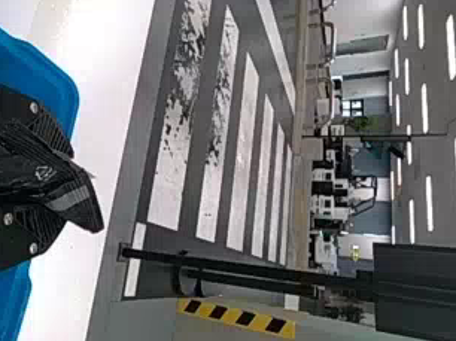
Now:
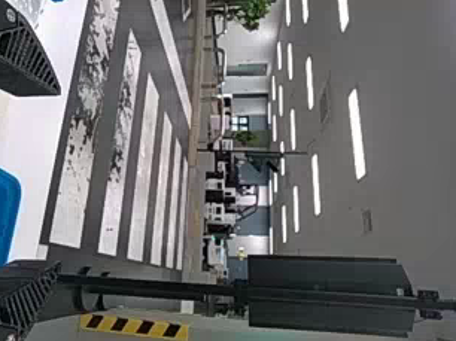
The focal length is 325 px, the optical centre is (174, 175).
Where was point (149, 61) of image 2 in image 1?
[248, 40]
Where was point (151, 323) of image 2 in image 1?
[252, 315]
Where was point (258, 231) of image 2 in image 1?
[376, 229]
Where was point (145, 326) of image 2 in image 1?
[245, 317]
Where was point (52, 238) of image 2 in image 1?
[150, 218]
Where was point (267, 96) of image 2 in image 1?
[388, 73]
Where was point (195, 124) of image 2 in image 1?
[300, 108]
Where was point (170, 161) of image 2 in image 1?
[272, 148]
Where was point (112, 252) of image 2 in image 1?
[210, 238]
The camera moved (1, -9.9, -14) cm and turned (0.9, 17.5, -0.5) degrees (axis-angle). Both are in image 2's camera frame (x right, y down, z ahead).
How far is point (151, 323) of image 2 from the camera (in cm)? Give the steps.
Match in image 1: (252, 315)
Lens distortion: small
Without the rotation = (252, 315) rotated by (-0.9, -17.5, 0.5) degrees = (150, 318)
Disparity in y = 318 − 323 = -5 px, too small to triangulate
Estimated depth ≈ 222.9 cm
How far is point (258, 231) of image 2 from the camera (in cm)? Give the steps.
Match in image 1: (376, 229)
Lens distortion: small
Without the rotation = (376, 229) rotated by (-0.9, -17.5, 0.5) degrees = (257, 228)
Disparity in y = 228 − 231 = -3 px, too small to triangulate
Estimated depth ≈ 1101.6 cm
